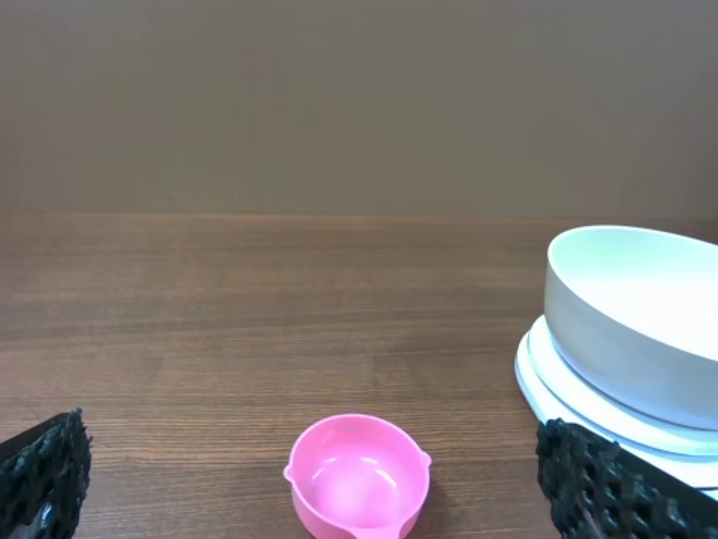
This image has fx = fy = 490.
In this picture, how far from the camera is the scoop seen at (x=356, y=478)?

The scoop seen at (x=356, y=478) sits about 11 inches away.

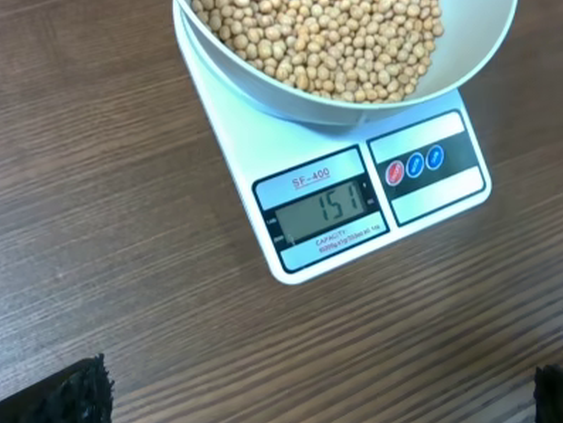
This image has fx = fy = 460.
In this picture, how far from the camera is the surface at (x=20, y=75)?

The surface at (x=20, y=75) sits about 11 inches away.

